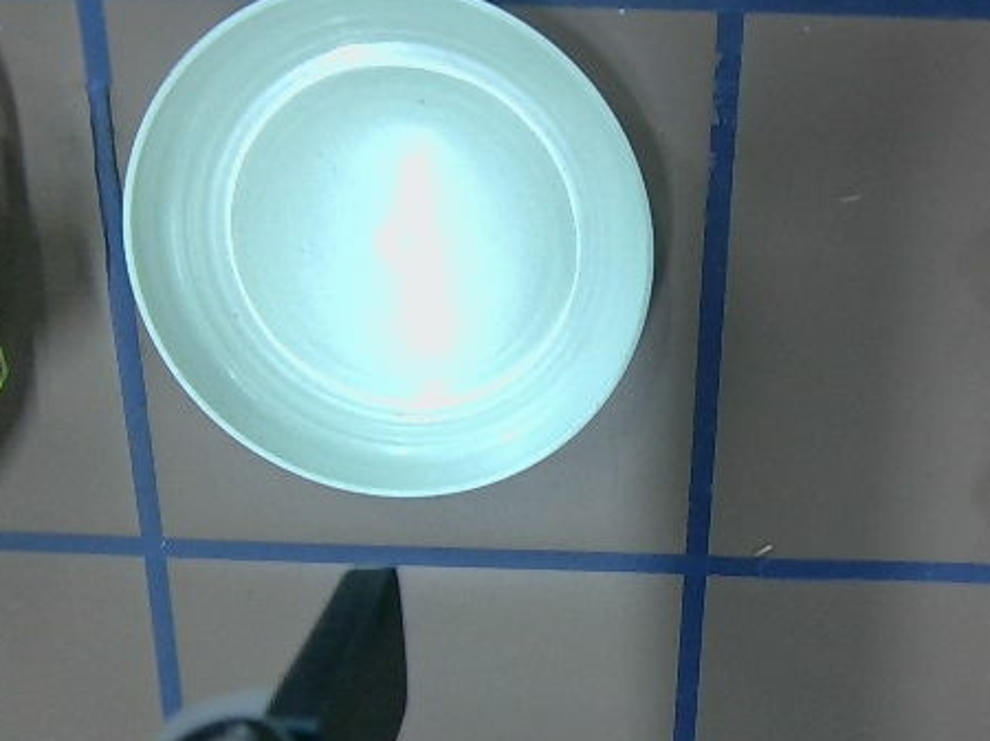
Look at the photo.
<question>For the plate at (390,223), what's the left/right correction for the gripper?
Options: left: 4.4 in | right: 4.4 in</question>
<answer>left: 4.4 in</answer>
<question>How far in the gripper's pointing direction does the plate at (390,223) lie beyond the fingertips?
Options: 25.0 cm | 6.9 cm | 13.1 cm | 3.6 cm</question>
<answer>25.0 cm</answer>
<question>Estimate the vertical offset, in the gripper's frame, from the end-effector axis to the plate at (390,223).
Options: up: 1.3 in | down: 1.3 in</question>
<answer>up: 1.3 in</answer>
